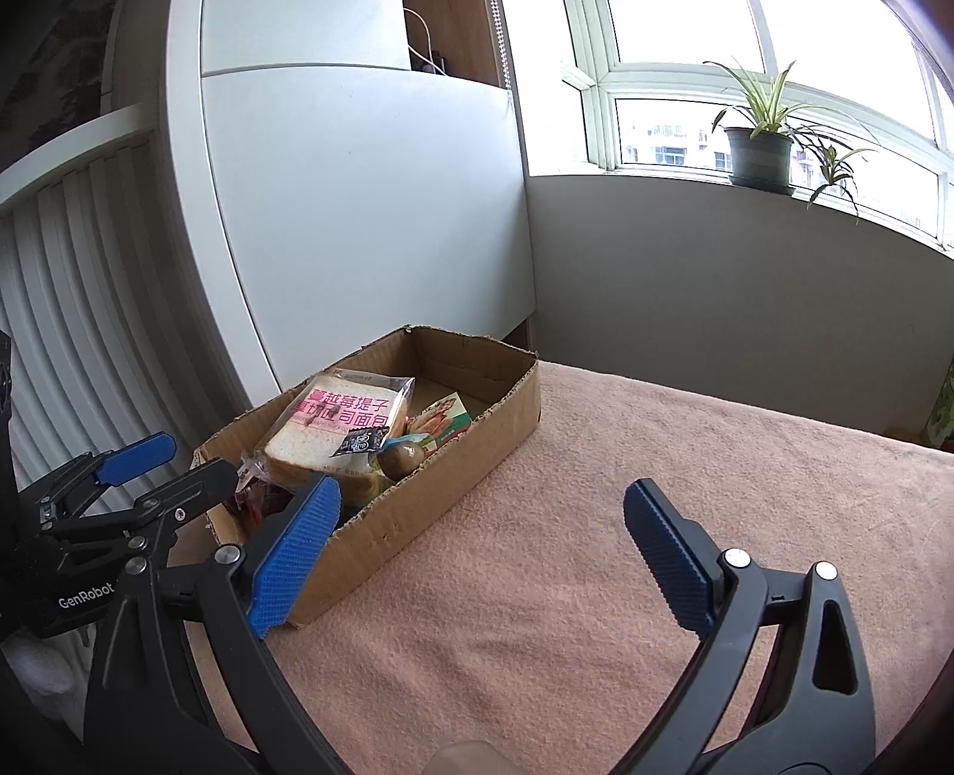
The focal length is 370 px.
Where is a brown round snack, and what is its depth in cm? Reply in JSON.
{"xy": [399, 458], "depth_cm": 19.6}
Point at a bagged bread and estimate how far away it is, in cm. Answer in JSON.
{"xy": [346, 412], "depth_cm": 24.8}
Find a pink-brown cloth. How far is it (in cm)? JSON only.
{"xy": [522, 628], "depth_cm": 16.4}
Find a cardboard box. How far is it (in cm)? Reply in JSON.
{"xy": [495, 378], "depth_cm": 33.0}
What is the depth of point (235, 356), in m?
0.30
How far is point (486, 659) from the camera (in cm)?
15.0
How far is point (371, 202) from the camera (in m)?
0.41
